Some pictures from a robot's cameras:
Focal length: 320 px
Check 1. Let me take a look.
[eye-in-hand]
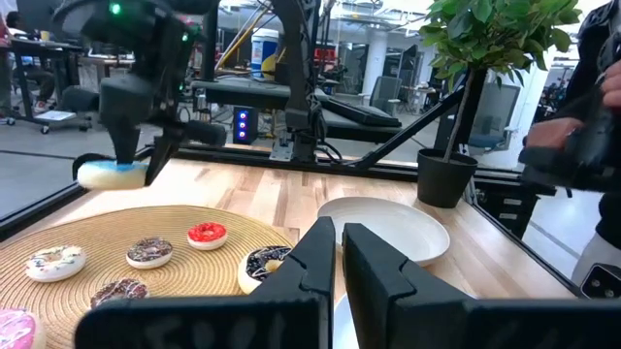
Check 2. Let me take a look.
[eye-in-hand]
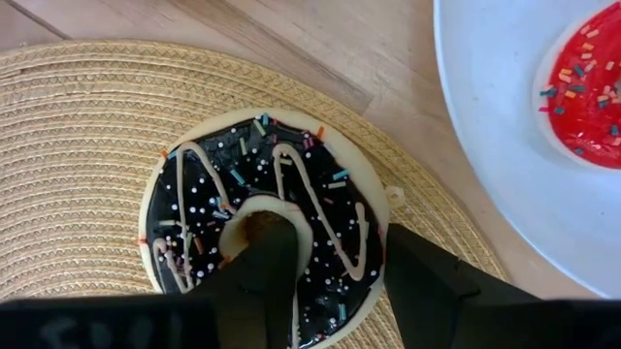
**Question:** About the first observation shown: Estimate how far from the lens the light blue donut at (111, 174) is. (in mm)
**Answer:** 389

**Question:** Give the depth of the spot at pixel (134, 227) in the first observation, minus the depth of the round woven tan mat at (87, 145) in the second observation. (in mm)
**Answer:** 338

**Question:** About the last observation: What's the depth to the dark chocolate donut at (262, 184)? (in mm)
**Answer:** 97

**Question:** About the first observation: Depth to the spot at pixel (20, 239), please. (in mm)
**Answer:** 407

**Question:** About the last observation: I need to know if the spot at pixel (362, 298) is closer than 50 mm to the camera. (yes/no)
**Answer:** no

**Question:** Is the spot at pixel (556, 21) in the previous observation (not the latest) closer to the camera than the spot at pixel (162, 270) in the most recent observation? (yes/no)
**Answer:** no

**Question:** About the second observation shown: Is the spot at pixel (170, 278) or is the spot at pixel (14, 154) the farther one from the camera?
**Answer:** spot at pixel (14, 154)

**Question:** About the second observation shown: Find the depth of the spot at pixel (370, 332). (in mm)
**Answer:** 127

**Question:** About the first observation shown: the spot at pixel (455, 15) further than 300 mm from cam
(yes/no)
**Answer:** yes

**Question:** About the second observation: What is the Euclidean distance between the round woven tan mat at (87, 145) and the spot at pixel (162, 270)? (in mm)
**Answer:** 67

